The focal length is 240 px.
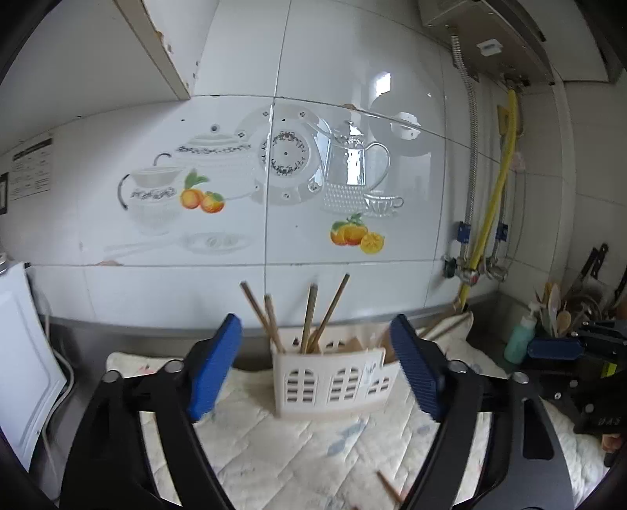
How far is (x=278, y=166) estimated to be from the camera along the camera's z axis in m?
0.325

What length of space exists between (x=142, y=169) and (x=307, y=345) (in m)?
0.355

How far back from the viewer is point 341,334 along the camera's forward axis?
353 millimetres

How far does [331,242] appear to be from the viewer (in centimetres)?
37.9

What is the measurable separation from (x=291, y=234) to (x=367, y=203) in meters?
0.132

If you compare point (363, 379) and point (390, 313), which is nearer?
point (363, 379)

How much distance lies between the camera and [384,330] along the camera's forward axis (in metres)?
0.367

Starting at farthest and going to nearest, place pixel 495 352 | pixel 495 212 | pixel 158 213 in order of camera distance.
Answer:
1. pixel 495 352
2. pixel 495 212
3. pixel 158 213

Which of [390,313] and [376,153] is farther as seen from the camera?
[390,313]

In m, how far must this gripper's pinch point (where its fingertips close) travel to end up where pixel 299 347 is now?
0.233

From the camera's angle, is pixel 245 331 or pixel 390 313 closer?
pixel 245 331

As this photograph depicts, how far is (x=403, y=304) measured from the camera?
0.459 meters

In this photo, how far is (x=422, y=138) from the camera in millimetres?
378

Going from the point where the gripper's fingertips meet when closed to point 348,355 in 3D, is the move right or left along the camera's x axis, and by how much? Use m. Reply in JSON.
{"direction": "right", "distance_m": 0.042}

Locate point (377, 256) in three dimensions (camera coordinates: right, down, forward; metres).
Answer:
(0.106, 0.004, 0.410)

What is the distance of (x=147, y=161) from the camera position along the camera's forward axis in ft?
0.867

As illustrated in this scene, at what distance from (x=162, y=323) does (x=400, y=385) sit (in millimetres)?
442

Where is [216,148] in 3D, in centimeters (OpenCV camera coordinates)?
(-13.7, -14.6, 29.2)

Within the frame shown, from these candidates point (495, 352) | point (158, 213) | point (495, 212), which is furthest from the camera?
point (495, 352)

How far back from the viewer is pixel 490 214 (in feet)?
1.370

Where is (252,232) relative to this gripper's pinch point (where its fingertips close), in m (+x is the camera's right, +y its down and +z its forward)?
(-0.091, -0.065, 0.209)

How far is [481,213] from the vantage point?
468 millimetres

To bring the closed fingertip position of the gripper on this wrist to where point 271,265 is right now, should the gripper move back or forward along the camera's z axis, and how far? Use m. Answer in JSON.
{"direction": "forward", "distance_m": 0.230}

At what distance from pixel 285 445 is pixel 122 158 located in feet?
1.564

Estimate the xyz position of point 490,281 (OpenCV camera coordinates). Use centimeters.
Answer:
(48.6, 7.8, 54.1)

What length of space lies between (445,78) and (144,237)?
641mm

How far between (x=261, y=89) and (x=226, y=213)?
19.0 cm
